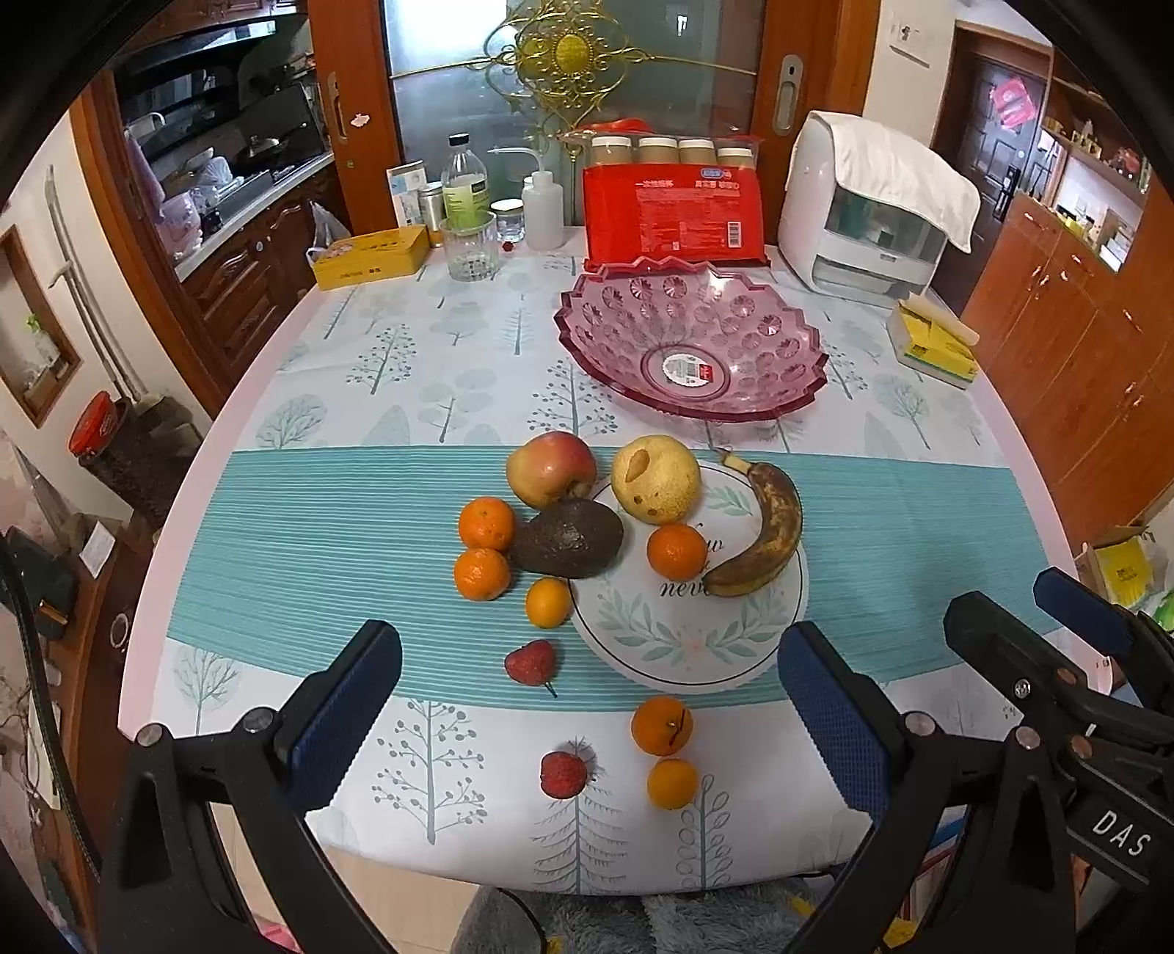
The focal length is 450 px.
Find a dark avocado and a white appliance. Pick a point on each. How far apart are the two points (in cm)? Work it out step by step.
Dark avocado: pixel (572, 541), depth ≈ 31.2 cm
White appliance: pixel (853, 246), depth ≈ 49.3 cm
Gap in the image plane ≈ 55.9 cm
Depth gap = 49.3 − 31.2 = 18.1 cm
Straight-line distance = √(gap in the image plane² + depth gap²) = √(55.9² + 18.1²) = 58.8 cm
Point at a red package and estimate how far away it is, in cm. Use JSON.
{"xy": [695, 213], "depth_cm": 53.4}
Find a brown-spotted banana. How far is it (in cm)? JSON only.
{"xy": [748, 571], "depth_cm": 31.5}
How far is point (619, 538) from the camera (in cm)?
32.6
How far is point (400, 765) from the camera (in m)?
0.257
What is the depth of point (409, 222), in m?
0.642
